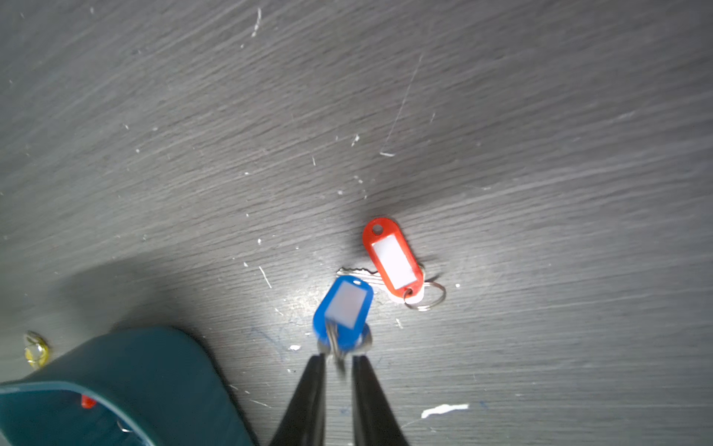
What move in the plane normal to the approach direction makes the tool tip face the red-tagged key at (382, 237) head-on in cm? Answer: 2.0 right and 1.9 up
How far ahead, along the approach direction, is the red-tagged key at (382, 237) from the gripper fingers in cm? Answer: 6.0
